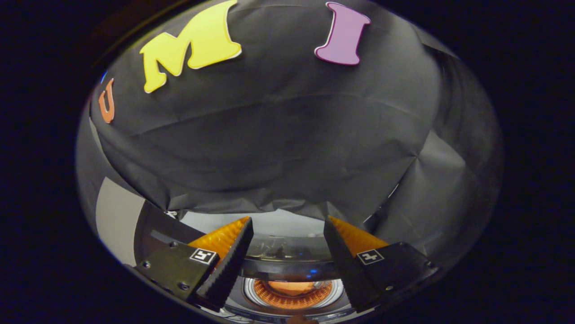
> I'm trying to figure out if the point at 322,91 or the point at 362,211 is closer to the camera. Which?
the point at 322,91
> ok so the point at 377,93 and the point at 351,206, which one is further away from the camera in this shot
the point at 351,206
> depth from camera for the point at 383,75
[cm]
approximately 26.4 cm
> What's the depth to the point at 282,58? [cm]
approximately 26.7 cm
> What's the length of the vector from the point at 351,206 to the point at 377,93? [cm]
approximately 65.8 cm
